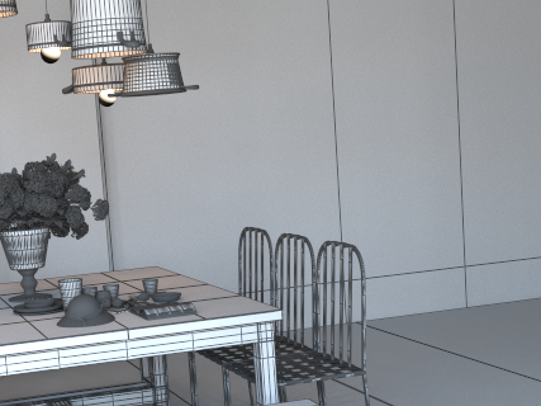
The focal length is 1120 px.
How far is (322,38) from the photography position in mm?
8192

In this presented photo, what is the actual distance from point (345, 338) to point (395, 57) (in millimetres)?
2104

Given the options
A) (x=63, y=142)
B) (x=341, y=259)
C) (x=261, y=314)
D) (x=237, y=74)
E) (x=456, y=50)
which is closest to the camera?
(x=261, y=314)

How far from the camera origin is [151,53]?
483 centimetres

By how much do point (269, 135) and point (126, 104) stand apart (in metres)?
1.07

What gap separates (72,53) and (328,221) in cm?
403

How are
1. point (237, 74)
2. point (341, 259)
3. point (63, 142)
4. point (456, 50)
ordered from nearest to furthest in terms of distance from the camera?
1. point (341, 259)
2. point (63, 142)
3. point (237, 74)
4. point (456, 50)

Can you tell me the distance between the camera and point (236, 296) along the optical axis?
15.6 ft

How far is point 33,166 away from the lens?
16.8 ft

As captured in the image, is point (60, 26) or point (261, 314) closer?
point (261, 314)

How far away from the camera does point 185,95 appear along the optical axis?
308 inches

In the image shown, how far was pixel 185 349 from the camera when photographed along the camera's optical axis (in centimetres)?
424

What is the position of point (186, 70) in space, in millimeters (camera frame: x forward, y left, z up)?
(7828, 581, 912)

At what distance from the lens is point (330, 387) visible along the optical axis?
637 cm

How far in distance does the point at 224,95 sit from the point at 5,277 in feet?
6.55

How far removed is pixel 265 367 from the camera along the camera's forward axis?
4360 mm

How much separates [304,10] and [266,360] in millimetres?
4262

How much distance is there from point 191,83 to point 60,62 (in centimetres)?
98

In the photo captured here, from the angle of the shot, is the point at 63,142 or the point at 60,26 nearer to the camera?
the point at 60,26

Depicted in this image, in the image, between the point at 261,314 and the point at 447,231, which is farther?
the point at 447,231

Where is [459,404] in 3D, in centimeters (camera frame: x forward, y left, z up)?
(587, -96, -103)

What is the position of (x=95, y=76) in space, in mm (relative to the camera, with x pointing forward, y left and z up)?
(5405, 842, 608)

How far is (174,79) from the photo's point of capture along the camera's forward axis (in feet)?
16.0
